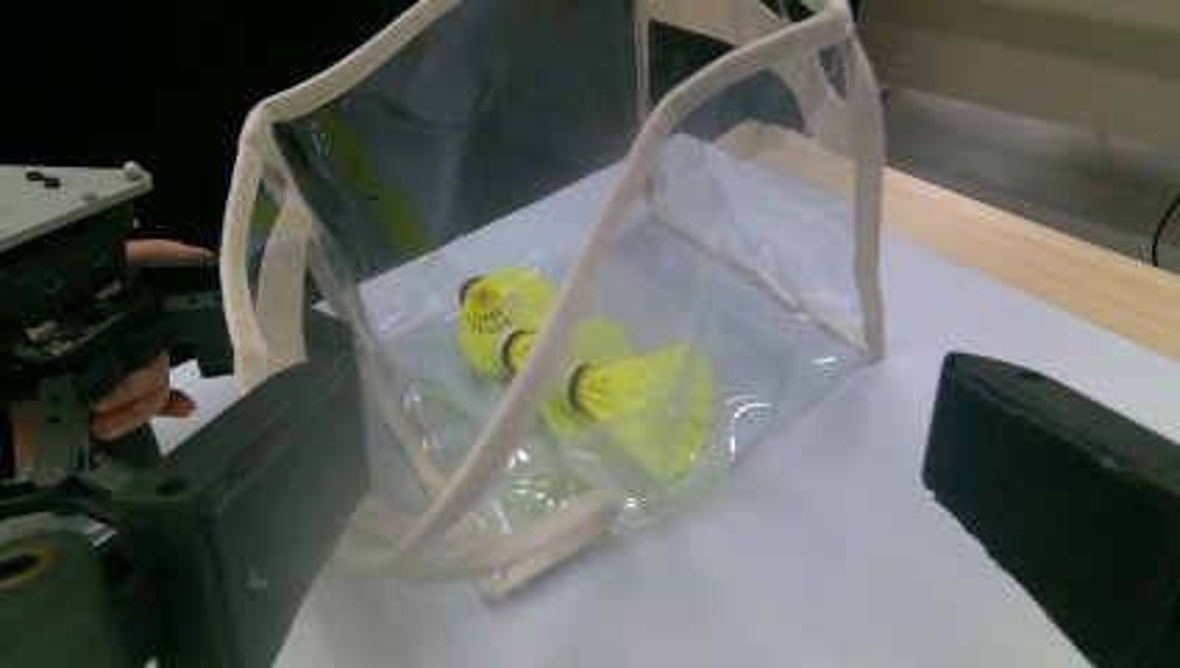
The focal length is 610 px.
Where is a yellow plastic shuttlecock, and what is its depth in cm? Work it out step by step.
Pixel: (505, 299)
Edge pixels: (464, 357), (526, 271)
Apparent size = √((526 − 464)² + (357 − 271)²) = 106 px
True size ≈ 6.4 cm
Distance = focal length × true size ÷ apparent size = 610 × 6.4 ÷ 106 = 36.8 cm
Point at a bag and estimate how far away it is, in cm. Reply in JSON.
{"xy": [669, 268], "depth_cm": 42.1}
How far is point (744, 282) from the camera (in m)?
0.397
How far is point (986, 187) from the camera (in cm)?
152.8
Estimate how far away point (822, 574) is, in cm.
25.8
